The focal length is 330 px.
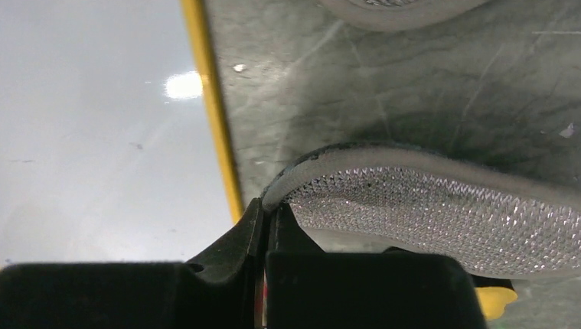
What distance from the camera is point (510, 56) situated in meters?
0.117

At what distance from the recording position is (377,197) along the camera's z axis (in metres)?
0.136

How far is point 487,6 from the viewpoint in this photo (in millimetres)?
108

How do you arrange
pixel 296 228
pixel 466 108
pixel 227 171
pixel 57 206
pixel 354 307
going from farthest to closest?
pixel 57 206, pixel 227 171, pixel 466 108, pixel 296 228, pixel 354 307

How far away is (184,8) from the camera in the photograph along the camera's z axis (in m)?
0.126

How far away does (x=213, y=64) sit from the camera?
13.9cm

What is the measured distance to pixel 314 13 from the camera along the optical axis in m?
0.119

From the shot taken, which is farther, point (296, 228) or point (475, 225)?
point (475, 225)

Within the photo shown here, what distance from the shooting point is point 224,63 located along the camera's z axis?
0.454ft

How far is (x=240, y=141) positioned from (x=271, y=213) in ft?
0.184

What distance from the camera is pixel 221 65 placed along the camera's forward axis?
13.9 centimetres

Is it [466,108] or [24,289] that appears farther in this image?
[466,108]

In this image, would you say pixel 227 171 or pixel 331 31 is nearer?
pixel 331 31

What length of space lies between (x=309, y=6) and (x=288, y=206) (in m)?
0.074

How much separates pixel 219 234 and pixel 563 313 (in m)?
0.226

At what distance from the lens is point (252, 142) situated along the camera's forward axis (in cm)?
16.4

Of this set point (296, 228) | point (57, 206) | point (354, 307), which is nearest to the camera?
point (354, 307)

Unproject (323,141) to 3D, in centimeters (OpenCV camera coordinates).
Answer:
(1.5, -1.1, 15.6)

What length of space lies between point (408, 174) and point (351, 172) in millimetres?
21

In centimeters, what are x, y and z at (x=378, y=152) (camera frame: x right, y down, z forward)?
(3.4, -0.5, 12.9)

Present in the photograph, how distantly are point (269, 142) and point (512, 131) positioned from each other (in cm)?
10.4

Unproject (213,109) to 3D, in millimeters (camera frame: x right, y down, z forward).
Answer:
(-36, -26, 155)

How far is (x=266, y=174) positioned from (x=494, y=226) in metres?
0.107
